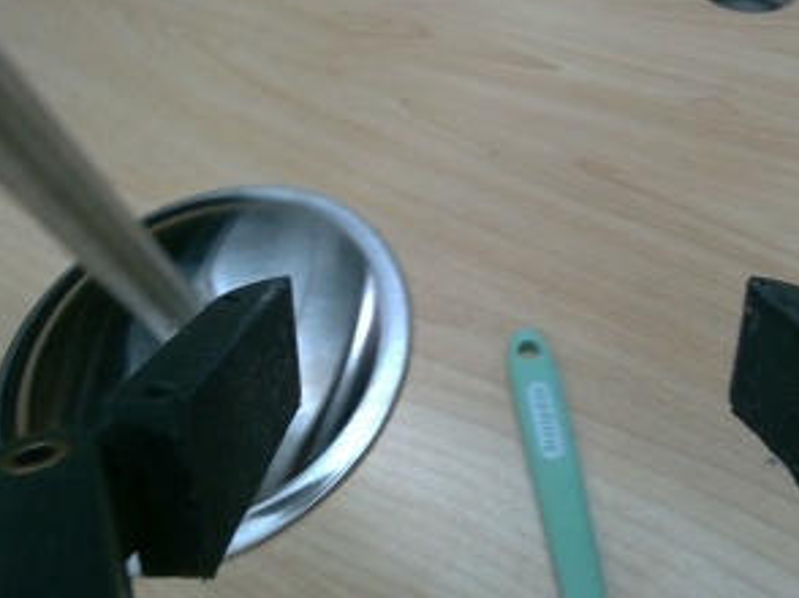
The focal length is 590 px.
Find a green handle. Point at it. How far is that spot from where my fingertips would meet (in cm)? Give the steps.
Where the fingertips would meet: at (513, 305), depth ≈ 11.2 cm
Green handle: at (555, 460), depth ≈ 17.1 cm
Ahead = object depth - fingertip depth = 17.1 - 11.2 = 5.9 cm
Right of the fingertips ≈ 1.7 cm
Down from the fingertips ≈ 4.8 cm
Straight-line distance = √(ahead² + right² + down²) = √(5.9² + 1.7² + 4.8²) = 7.8 cm
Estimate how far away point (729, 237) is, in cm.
21.8
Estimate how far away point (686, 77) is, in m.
0.272
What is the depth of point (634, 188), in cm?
23.6
